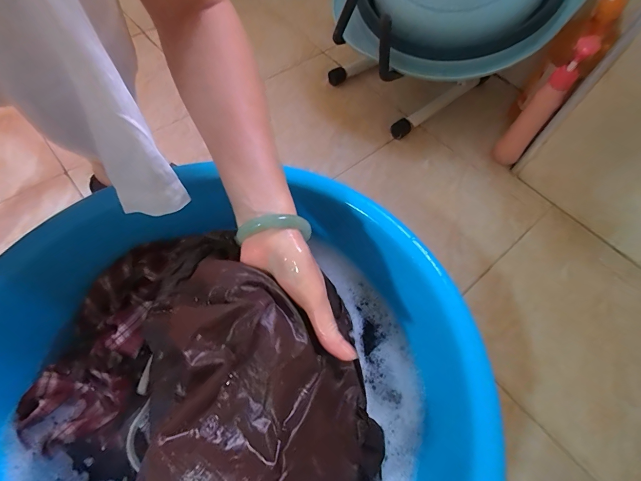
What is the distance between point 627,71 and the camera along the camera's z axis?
1.621 ft

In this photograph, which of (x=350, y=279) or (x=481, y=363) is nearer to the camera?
(x=481, y=363)

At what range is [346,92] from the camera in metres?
0.747

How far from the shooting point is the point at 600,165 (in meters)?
0.562

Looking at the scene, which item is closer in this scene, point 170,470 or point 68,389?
point 170,470

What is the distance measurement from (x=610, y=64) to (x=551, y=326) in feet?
1.343

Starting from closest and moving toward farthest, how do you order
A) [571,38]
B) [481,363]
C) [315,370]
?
[315,370]
[481,363]
[571,38]

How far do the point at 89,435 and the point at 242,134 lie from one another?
0.344 m

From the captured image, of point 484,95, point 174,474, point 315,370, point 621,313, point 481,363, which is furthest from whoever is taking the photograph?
point 484,95

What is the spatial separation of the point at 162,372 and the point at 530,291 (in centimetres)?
53.1

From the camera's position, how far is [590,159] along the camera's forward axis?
571mm

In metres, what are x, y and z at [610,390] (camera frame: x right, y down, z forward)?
(0.394, 0.205, 0.472)

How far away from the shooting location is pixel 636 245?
0.568 meters

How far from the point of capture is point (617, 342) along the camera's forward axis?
511 millimetres

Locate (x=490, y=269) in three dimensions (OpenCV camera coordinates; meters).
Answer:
(0.281, 0.048, 0.574)

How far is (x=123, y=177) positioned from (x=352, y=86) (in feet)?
1.891

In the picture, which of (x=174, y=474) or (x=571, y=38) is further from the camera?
(x=571, y=38)

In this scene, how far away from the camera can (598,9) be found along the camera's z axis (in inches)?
22.69

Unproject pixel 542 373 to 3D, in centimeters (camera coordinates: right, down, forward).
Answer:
(31.0, 18.6, 48.5)

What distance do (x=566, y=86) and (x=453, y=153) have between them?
200 mm

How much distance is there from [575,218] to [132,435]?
74.1 centimetres

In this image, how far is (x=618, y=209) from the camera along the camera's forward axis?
563 mm

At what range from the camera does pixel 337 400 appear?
0.287 m
